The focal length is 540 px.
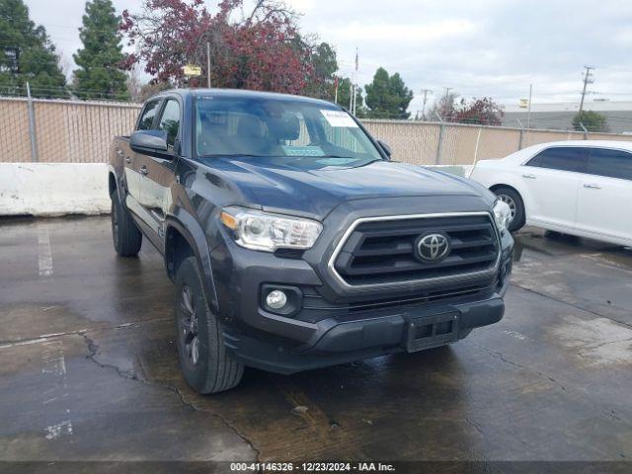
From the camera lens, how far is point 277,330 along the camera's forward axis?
2.72 metres

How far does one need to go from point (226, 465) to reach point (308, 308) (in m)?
0.90

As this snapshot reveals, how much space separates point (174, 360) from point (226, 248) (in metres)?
1.52

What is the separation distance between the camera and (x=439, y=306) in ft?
9.95

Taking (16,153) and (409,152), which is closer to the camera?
(16,153)

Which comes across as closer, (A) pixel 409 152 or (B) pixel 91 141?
(B) pixel 91 141

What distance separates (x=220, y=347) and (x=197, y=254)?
55cm

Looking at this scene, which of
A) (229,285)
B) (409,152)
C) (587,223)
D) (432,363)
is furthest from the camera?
(409,152)

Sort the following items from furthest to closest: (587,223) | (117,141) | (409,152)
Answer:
(409,152) > (587,223) > (117,141)

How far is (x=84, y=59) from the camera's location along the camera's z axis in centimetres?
3766

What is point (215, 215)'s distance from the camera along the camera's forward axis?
2.97 m

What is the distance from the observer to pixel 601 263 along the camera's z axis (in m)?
7.38

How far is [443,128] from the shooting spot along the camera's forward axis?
1445 cm

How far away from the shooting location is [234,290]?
9.00 feet

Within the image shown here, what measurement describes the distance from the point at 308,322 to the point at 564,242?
7.24m

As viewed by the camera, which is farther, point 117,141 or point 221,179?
point 117,141

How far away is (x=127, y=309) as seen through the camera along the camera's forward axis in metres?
4.95

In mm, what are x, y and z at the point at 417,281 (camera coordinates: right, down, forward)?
(544, 242, 2926)

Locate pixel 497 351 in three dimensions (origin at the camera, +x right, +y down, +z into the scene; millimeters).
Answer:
(1435, 903, 4309)

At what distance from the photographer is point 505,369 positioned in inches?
157

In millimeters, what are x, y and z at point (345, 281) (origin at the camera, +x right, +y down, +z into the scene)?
(146, 226, 2730)

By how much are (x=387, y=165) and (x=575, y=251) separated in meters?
5.30

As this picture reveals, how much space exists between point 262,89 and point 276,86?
387 mm
